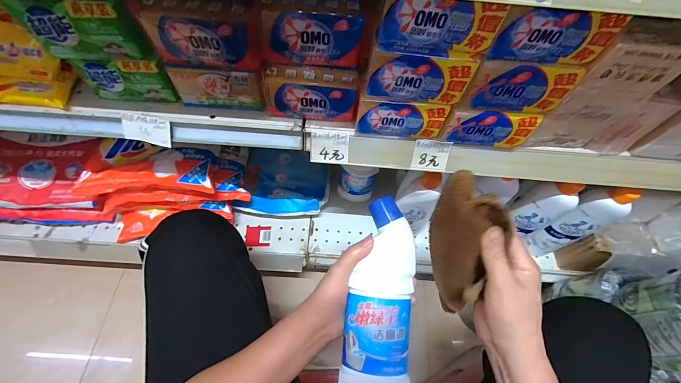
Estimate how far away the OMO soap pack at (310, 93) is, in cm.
39.1
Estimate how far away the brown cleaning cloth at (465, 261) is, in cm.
32.1
